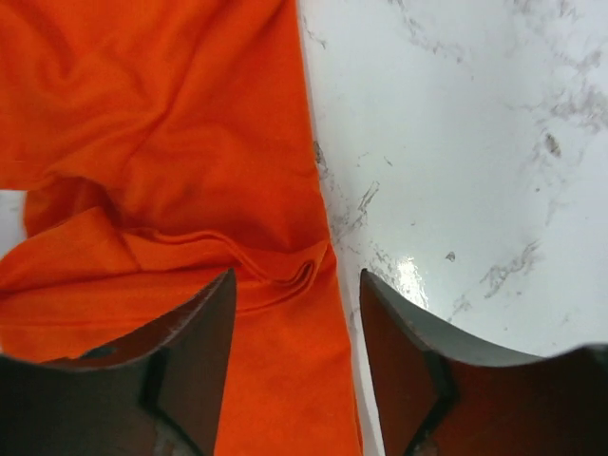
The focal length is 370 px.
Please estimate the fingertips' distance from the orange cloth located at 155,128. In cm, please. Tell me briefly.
About 12.0 centimetres from the orange cloth located at 155,128.
